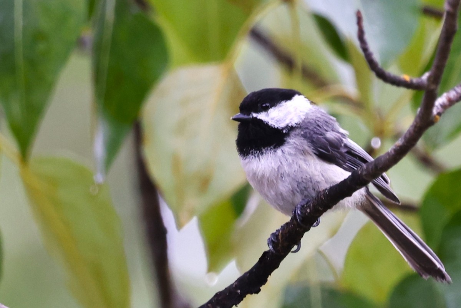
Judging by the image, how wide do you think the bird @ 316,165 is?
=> 4.6 cm
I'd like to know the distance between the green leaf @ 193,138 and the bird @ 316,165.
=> 5.5 cm
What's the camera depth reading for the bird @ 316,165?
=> 35.0 cm
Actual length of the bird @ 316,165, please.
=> 12.4 cm
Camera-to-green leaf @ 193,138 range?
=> 35.0 cm
